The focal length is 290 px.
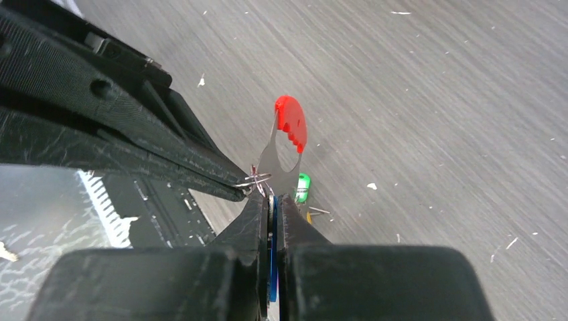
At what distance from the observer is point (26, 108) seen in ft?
0.34

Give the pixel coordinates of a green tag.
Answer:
(303,186)

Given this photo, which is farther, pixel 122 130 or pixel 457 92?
pixel 457 92

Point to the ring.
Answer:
(258, 179)

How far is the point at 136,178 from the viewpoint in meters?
0.41

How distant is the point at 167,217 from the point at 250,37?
11.05 inches

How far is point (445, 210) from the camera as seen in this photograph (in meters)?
0.32

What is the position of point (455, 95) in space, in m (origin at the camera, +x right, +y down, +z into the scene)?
(0.213, -0.084, 0.349)

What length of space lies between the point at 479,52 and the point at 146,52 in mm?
471

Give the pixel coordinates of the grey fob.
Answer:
(270, 160)

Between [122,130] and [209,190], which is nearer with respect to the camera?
[122,130]

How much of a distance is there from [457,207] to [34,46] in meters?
0.37

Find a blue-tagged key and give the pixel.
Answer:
(273,227)

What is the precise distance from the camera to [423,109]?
35.3 centimetres

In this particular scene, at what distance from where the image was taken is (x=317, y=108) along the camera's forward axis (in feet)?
1.25

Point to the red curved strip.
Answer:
(292, 122)

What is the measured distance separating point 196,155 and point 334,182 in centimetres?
24.2

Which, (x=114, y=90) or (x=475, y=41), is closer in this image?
(x=114, y=90)

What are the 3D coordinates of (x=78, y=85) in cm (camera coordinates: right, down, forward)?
(-7.7, -3.0, 10.9)

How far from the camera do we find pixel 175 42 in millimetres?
450

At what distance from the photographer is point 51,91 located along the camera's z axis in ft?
0.34

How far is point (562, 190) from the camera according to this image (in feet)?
1.00
